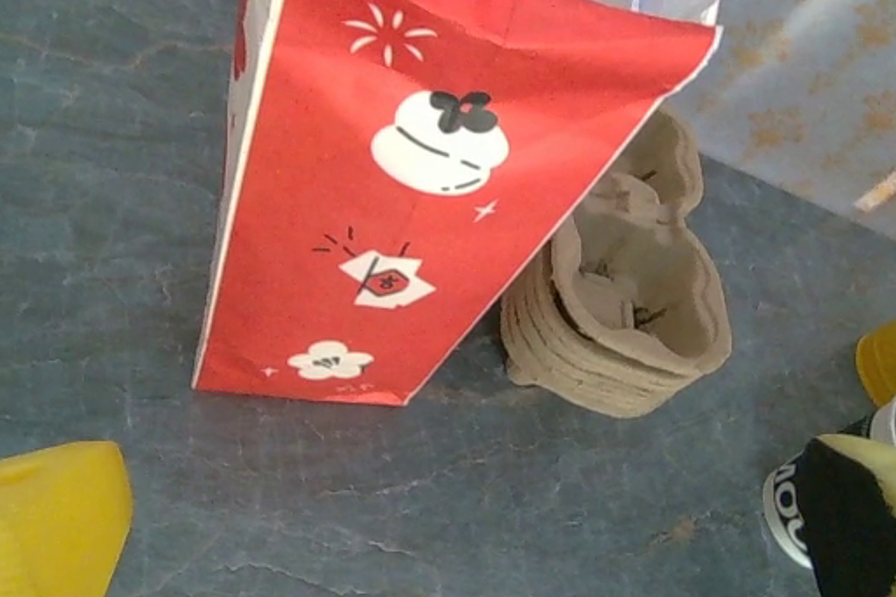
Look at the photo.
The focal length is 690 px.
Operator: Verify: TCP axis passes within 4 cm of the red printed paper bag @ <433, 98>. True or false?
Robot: True.
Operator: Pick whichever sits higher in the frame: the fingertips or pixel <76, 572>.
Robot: The fingertips are higher in the frame.
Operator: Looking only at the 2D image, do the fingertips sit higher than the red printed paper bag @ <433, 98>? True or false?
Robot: False.
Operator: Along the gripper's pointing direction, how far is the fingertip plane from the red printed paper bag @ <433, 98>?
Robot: Still 11.7 cm.
